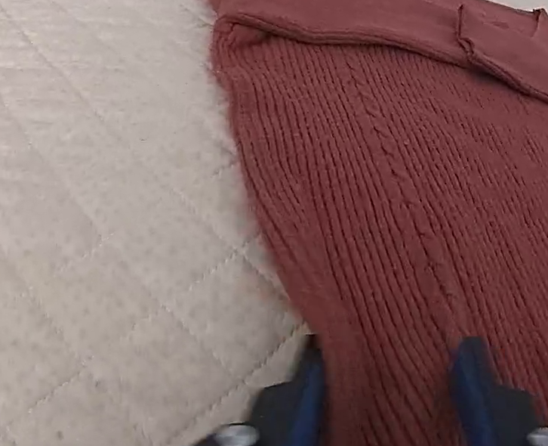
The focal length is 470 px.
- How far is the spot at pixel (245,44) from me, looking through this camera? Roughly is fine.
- It's 22 centimeters away.
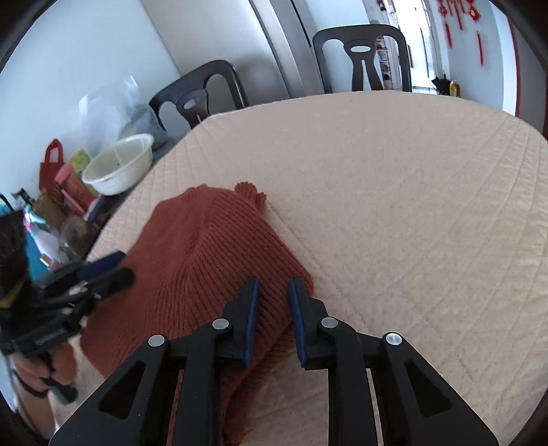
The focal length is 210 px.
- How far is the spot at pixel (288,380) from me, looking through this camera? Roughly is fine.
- It's 10 centimeters away.
